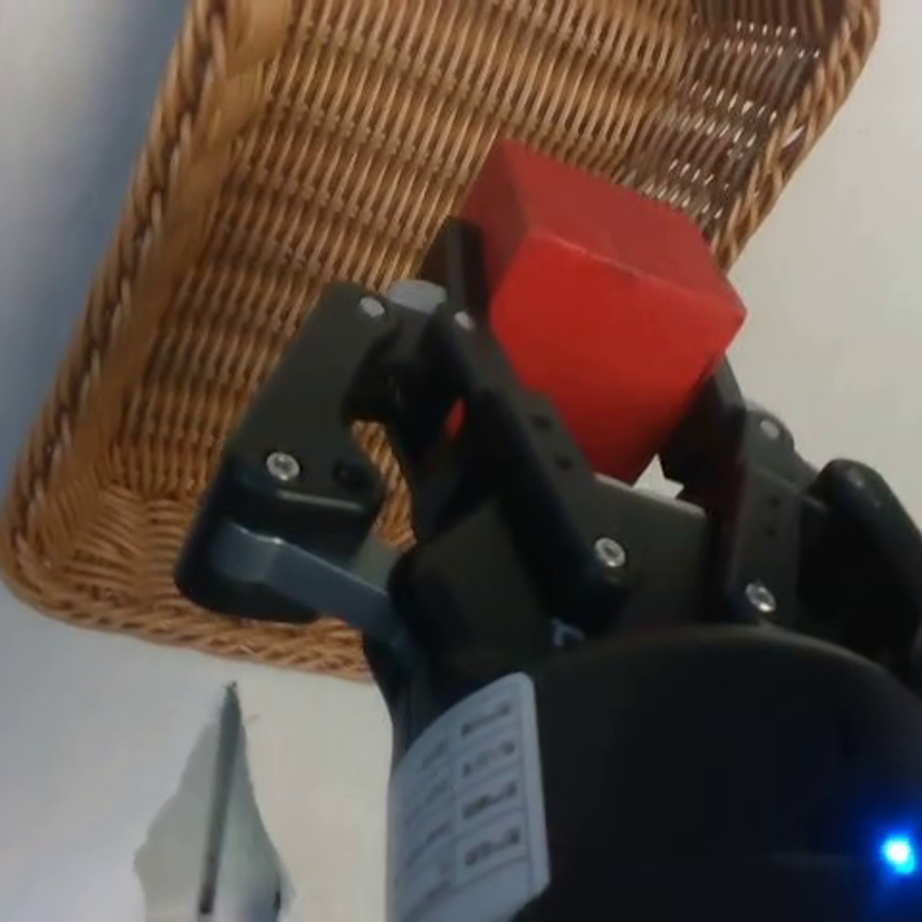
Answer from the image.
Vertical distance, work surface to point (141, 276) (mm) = 61
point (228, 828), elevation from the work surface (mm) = 0
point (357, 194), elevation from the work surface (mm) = 16
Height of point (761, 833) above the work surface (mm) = 327
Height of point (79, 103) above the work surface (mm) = 0
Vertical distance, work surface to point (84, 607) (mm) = 63
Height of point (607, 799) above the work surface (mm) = 320
